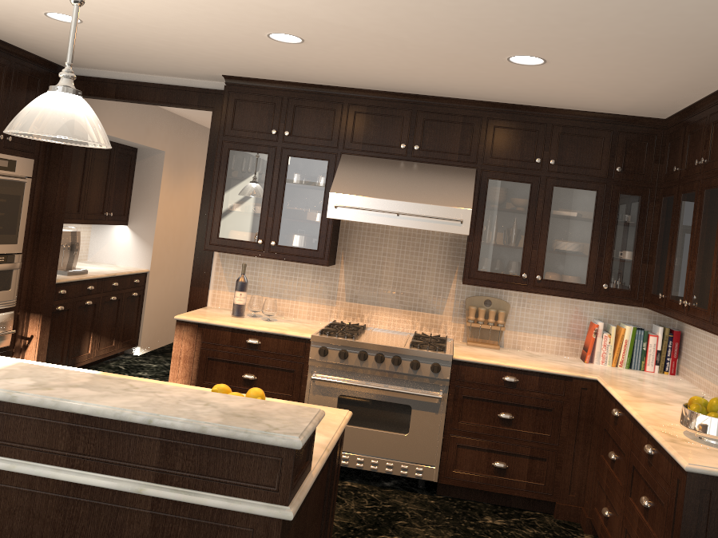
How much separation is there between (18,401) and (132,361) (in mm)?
5456

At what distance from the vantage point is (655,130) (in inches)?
180

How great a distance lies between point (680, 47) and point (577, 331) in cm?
247

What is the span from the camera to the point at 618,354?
15.7 ft

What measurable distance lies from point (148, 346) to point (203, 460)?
613 centimetres

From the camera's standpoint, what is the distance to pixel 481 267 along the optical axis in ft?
15.7

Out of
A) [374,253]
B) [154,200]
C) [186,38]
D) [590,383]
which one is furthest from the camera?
[154,200]

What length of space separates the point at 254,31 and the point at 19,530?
2.55 metres

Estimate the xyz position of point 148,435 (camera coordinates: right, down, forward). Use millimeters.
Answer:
(-563, 443, 1940)

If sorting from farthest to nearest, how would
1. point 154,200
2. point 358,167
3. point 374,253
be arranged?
point 154,200
point 374,253
point 358,167

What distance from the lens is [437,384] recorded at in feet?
14.8

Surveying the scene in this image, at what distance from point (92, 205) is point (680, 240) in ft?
17.0

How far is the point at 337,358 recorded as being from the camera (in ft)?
15.0

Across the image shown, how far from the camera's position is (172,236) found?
7939mm

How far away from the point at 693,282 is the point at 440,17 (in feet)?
6.62

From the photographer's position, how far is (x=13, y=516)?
6.61 ft

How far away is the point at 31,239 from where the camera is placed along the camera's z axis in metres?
5.40

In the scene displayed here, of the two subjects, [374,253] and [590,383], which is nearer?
[590,383]

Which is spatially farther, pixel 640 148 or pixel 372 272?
pixel 372 272

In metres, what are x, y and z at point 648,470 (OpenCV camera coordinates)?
(1.31, 0.91, 3.24)

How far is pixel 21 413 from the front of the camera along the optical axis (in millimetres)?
1986

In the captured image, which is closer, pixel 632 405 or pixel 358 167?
pixel 632 405

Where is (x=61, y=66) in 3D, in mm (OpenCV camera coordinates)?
(-2300, -1563, 5379)
